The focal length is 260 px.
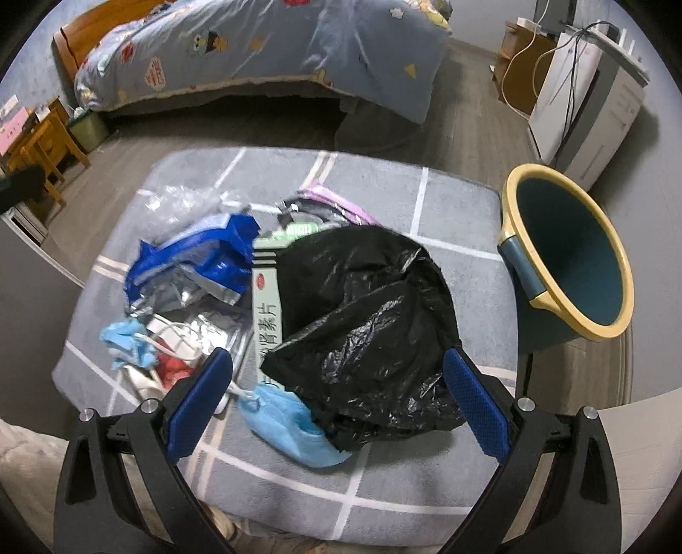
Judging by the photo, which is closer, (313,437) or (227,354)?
(227,354)

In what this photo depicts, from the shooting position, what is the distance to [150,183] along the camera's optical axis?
1.003 feet

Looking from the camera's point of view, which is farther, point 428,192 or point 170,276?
point 428,192

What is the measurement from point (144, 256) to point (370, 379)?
9.68 inches

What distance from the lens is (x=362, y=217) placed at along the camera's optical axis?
0.735 feet

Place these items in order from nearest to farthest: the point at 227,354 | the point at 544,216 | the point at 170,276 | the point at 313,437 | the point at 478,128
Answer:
the point at 227,354
the point at 313,437
the point at 170,276
the point at 544,216
the point at 478,128

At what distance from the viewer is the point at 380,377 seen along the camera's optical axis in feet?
0.460

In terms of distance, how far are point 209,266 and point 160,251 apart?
0.063 meters

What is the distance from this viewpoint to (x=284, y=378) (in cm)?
12.2

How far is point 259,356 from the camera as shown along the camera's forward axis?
17.3cm

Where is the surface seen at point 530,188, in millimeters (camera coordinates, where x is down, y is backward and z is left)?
(-132, -287, -280)

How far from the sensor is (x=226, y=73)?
1.736 ft

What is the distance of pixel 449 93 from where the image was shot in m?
0.906

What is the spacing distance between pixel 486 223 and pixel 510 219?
33 millimetres

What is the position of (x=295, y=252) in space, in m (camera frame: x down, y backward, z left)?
(-0.015, -0.147, 0.024)

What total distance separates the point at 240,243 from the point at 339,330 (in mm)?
111

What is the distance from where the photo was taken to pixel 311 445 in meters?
0.137
